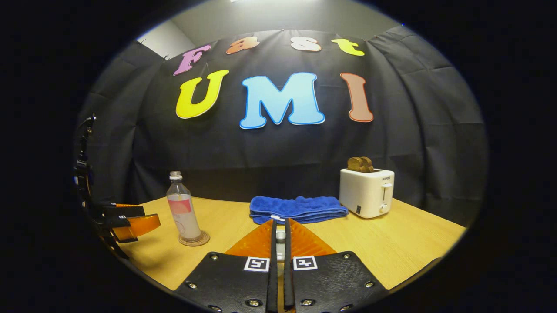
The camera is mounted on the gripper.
| Distance (the surface at (255, 86), the surface at (324, 114)) | 38.3 cm. |
| Distance (the surface at (362, 192), the surface at (327, 185)) | 22.7 cm. |
| Distance (the surface at (337, 174), the surface at (261, 108)) | 49.1 cm. |
| the surface at (261, 108) distance from viewpoint | 60.7 cm. |
| the surface at (337, 174) distance from lens | 58.5 cm. |
